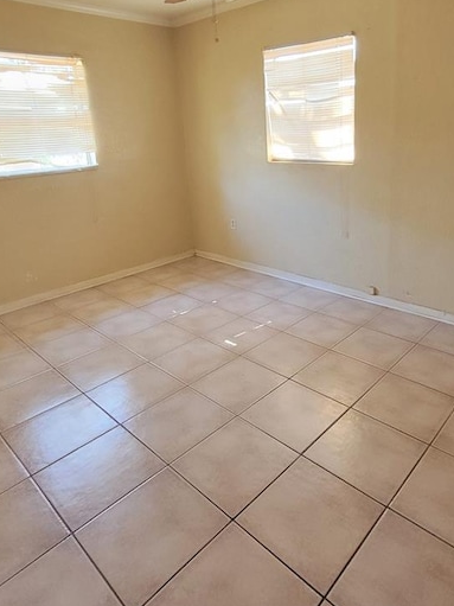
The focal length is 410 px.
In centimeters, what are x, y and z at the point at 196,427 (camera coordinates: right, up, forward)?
(-13, -58, 215)

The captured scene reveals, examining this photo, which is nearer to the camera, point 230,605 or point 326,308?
point 230,605

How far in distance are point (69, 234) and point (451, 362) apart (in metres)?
3.30

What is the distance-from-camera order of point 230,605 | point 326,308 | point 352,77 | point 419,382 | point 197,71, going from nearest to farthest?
1. point 230,605
2. point 419,382
3. point 352,77
4. point 326,308
5. point 197,71

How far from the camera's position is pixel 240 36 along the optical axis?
10.8 feet

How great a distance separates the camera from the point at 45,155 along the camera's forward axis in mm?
3510

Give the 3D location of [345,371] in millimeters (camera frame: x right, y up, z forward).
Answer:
(711, -381, 2435)

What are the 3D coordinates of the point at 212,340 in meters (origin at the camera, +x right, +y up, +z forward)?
(-0.08, -0.23, 2.93)

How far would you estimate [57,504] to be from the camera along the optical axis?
1.84 metres

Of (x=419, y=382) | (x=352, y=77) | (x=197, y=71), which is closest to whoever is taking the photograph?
(x=419, y=382)

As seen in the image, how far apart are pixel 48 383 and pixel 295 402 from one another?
57.9 inches

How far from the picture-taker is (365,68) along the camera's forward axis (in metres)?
2.59

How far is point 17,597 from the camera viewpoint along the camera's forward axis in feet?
5.04

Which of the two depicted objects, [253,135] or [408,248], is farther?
[253,135]

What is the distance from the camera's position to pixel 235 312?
10.9 ft

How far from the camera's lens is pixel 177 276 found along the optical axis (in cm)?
421

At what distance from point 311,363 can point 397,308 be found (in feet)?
3.34

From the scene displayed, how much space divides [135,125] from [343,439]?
3.43m

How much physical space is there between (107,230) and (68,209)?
0.43 m

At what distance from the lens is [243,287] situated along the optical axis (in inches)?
149

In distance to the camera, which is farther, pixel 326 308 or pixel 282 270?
pixel 282 270

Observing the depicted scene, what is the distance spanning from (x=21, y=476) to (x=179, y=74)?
3.74m

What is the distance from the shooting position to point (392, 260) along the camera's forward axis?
2985 millimetres
